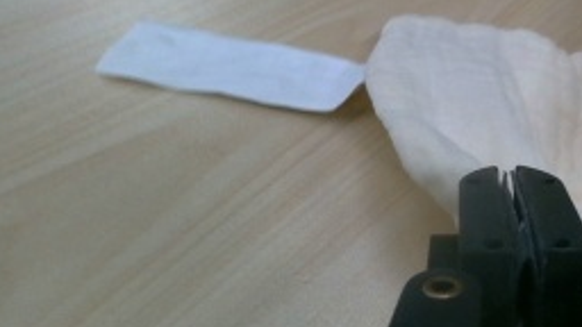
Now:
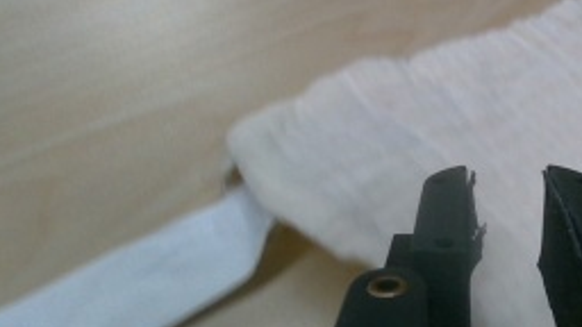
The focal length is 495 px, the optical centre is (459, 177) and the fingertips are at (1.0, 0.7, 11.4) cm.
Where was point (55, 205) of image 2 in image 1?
[19, 256]
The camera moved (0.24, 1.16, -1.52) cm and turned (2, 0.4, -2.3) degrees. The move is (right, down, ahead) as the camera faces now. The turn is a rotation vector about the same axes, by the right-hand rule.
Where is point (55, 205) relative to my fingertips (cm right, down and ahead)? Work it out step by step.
In image 1: (19, 256)
Lens distortion: small
Corrected for the turn = (19, 256) rotated by (-2, -0.4, 2.3) degrees = (7, 256)
Disparity in y = 256 - 205 = 51 px
Pixels from centre = 256 - 177 = 79 px
Depth = (focal length * move down - pixels from centre * move ahead) / disparity = (495 * 1.16 - 79 * (-1.52)) / 51 = (574.2 - (-120.08)) / 51 = 694.28 / 51 = 13.6 cm
Right of the camera = (x - centre x) * depth / focal length = (55 - 459) * 13.6 / 495 = -11.1 cm
Down from the camera = (y - centre y) * depth / focal length = (205 - 177) * 13.6 / 495 = 0.8 cm
From the fingertips = (right, down, depth) - fingertips = (-11.1, 0.8, 13.6) - (1.0, 0.7, 11.4) = (-12.1, 0.1, 2.2) cm
Between the fingers? no
